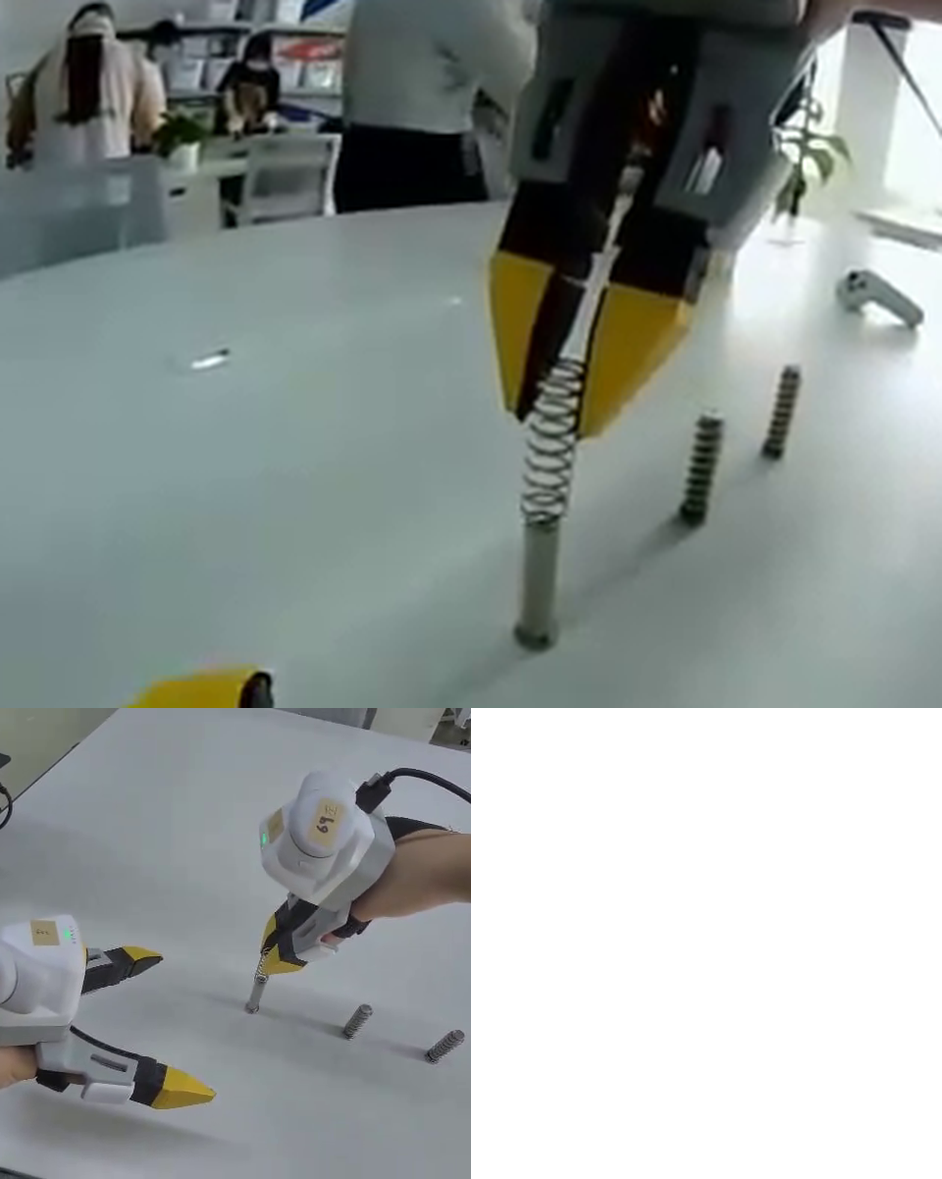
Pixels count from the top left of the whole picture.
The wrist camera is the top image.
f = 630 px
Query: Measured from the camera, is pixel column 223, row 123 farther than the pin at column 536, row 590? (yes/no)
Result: Yes.
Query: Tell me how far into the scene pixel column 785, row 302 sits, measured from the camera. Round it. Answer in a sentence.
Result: The depth is 72 centimeters.
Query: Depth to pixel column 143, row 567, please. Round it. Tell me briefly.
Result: Somewhere near 25 centimeters.
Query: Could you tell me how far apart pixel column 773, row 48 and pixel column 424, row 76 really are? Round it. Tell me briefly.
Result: Somewhere around 129 centimeters.
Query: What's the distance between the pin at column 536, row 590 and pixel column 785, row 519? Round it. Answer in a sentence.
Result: They're about 16 centimeters apart.
